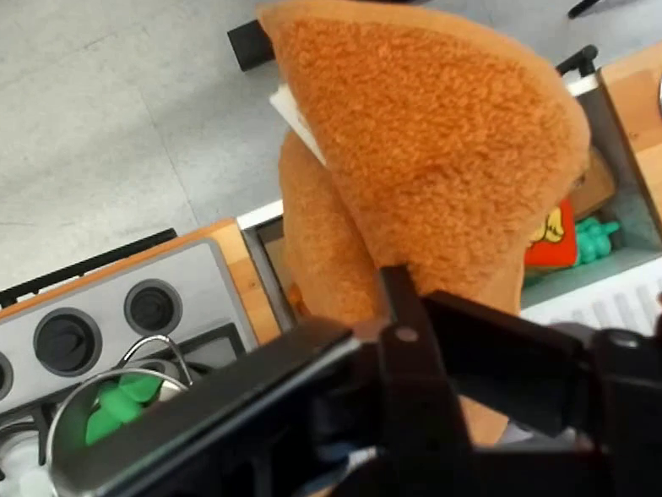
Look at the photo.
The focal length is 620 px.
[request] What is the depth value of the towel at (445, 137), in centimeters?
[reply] 16.0
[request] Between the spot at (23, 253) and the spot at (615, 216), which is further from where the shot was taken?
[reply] spot at (23, 253)
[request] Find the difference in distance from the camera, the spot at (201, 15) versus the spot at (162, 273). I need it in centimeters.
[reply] 51.3
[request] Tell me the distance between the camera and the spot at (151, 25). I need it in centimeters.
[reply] 102.4
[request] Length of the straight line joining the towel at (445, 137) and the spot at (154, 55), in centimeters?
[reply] 97.0
